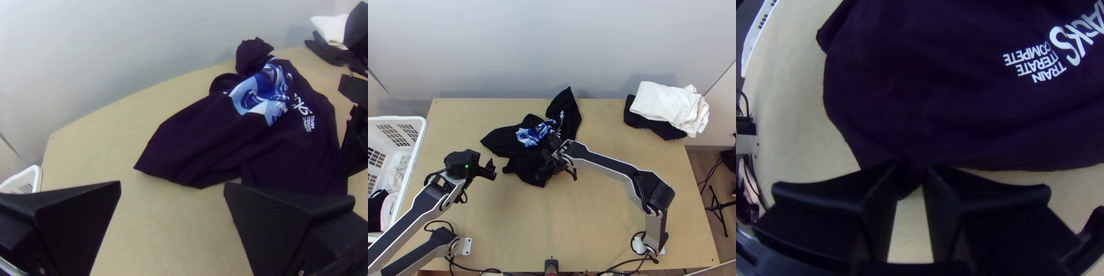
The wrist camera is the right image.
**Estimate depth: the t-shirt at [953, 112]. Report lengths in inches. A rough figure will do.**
4 inches

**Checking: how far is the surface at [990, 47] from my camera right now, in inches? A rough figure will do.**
4 inches

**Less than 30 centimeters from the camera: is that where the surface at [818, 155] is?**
yes

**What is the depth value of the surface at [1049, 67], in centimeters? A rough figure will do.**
8 centimeters

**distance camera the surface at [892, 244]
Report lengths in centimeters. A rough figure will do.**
15 centimeters

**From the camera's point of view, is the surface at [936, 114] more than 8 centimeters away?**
yes

